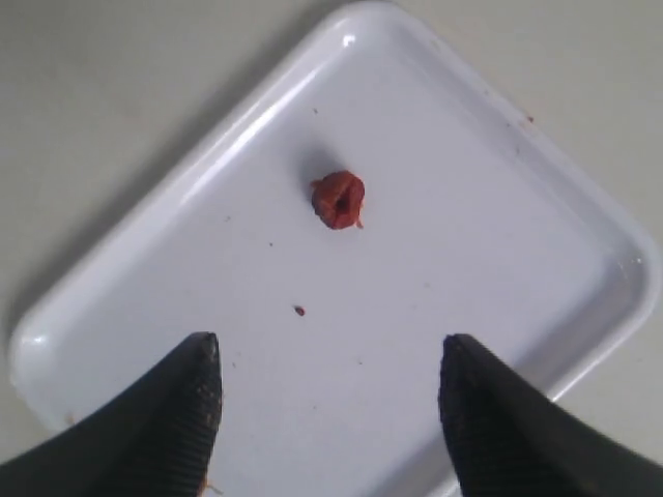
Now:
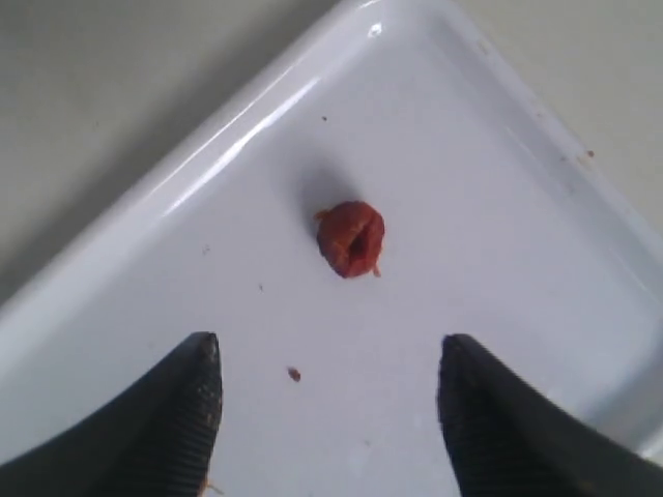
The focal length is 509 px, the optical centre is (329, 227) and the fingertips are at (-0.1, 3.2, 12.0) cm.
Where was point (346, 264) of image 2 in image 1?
[333, 218]
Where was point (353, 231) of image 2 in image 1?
[337, 192]
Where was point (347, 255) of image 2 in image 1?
[334, 210]
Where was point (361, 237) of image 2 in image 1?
[344, 196]
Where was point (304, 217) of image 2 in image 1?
[301, 186]
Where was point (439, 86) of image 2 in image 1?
[405, 79]
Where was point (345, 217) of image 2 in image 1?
[332, 183]
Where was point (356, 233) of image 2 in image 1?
[340, 193]
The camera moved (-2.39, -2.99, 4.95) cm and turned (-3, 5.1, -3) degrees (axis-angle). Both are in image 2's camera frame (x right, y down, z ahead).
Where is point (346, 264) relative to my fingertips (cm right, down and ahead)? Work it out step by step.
Match in image 1: (333, 218)
Lens distortion: small
Without the rotation = (333, 218) rotated by (3, -5.1, 3) degrees = (289, 190)
Disparity in y = 190 - 264 = -74 px
Pixels from centre = 190 - 227 = -37 px
Depth = (focal length × move down - pixels from centre × move ahead) / disparity = (509 × (-2.99) - (-37) × 4.95) / (-74) = (-1521.91 - (-183.15)) / (-74) = -1338.76 / (-74) = 18.1 cm
Right of the camera = (x - centre x) × depth / focal length = (346 - 329) × 18.1 / 509 = 0.6 cm
Down from the camera = (y - centre y) × depth / focal length = (264 - 227) × 18.1 / 509 = 1.3 cm
Offset = (right, down, depth) - fingertips = (0.6, 1.3, 18.1) - (-0.1, 3.2, 12.0) = (0.7, -1.9, 6.1) cm
Would the fingertips close on that exact spot? no
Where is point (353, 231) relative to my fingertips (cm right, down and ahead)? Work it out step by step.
Match in image 1: (337, 192)
Lens distortion: small
Without the rotation = (337, 192) rotated by (3, -5.1, 3) degrees = (294, 164)
Disparity in y = 164 - 231 = -67 px
Pixels from centre = 164 - 227 = -63 px
Depth = (focal length × move down - pixels from centre × move ahead) / disparity = (509 × (-2.99) - (-63) × 4.95) / (-67) = (-1521.91 - (-311.85)) / (-67) = -1210.06 / (-67) = 18.1 cm
Right of the camera = (x - centre x) × depth / focal length = (353 - 329) × 18.1 / 509 = 0.9 cm
Down from the camera = (y - centre y) × depth / focal length = (231 - 227) × 18.1 / 509 = 0.1 cm
Offset = (right, down, depth) - fingertips = (0.9, 0.1, 18.1) - (-0.1, 3.2, 12.0) = (1.0, -3.1, 6.1) cm
Would the fingertips close on that exact spot? no
